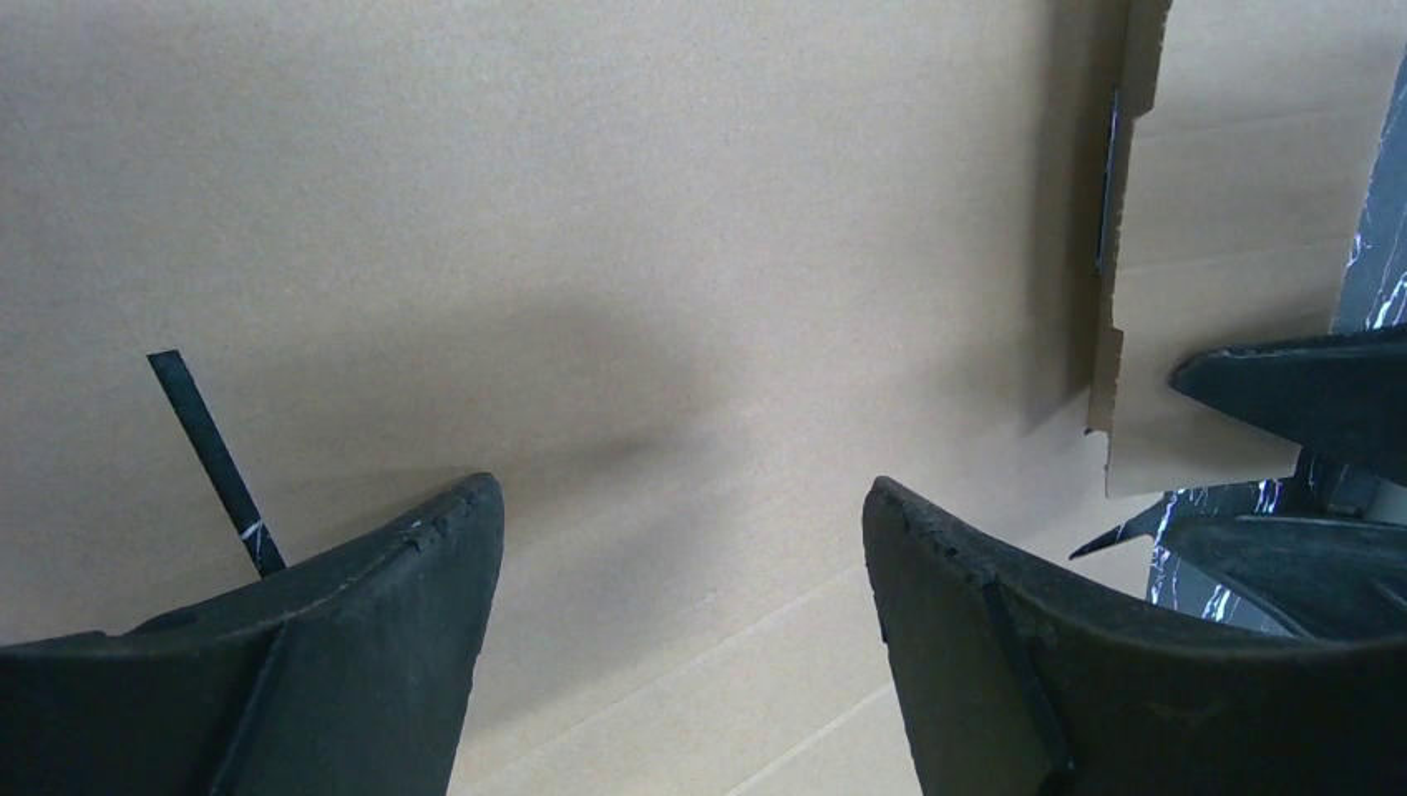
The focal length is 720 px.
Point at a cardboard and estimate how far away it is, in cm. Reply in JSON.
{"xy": [1258, 83], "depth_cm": 17.6}
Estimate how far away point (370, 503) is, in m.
0.137
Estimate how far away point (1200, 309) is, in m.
0.202
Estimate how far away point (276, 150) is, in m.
0.112
